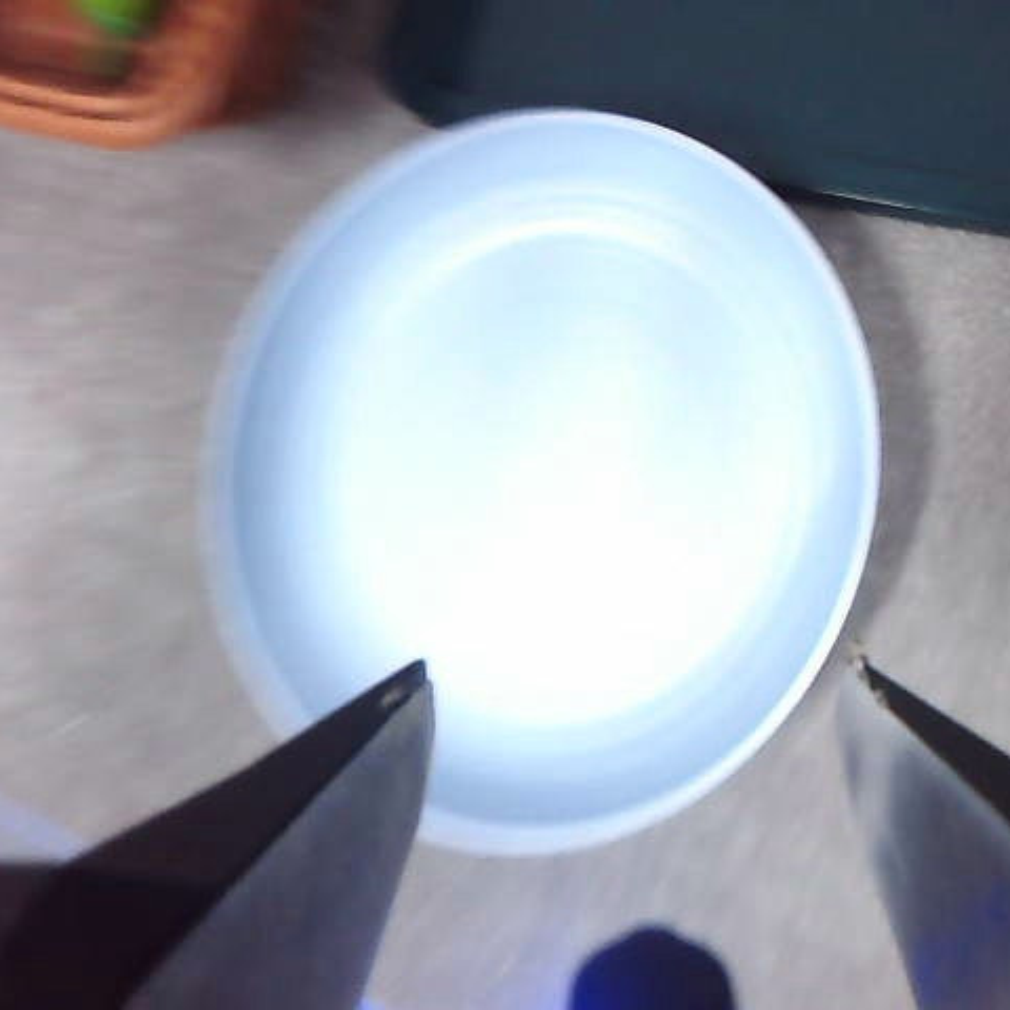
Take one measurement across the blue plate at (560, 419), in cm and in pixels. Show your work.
Physical size ≈ 20.4 cm
Opposite edges: (272, 276), (816, 676)
Apparent size = √((816 - 272)² + (676 - 276)²) = 675 px
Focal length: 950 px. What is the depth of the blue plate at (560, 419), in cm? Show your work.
Depth = focal length × physical size / apparent size = 950 × 20.4 / 675 = 28.7 cm
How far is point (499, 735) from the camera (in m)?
0.28
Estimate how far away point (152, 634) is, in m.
0.33
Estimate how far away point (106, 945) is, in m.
0.06
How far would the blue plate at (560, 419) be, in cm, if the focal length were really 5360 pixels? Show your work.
Depth = focal length × physical size / apparent size = 5360 × 20.4 / 675 = 162.0 cm
